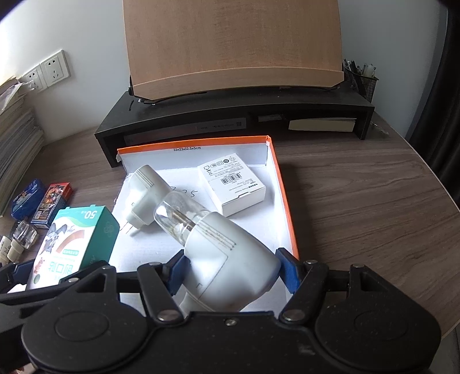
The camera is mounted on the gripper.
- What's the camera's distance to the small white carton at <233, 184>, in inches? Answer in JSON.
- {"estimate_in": 10.0}
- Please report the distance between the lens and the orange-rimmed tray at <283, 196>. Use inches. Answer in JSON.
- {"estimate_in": 8.4}
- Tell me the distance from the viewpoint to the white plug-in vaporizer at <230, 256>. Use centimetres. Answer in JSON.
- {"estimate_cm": 10.8}
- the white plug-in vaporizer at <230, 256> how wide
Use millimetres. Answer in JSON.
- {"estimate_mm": 47}
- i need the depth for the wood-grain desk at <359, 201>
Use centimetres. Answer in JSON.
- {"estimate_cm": 26.4}
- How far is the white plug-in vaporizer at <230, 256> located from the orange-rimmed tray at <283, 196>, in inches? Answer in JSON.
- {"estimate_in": 4.8}
